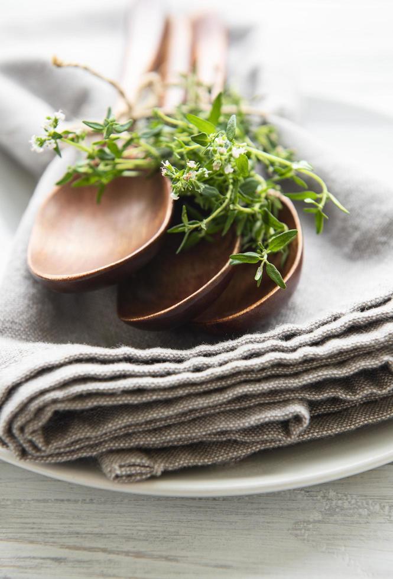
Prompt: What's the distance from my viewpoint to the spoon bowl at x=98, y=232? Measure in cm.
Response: It's 25.4 cm away.

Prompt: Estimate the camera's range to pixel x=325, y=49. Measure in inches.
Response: It's roughly 15.3 in from the lens.

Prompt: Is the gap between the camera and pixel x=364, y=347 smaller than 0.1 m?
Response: No.

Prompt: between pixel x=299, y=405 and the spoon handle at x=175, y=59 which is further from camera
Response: The farther one is the spoon handle at x=175, y=59.

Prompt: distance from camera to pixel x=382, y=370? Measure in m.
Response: Estimated at 0.217 m.

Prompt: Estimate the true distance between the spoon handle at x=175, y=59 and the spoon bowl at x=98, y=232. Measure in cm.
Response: It comes to 10.2 cm.

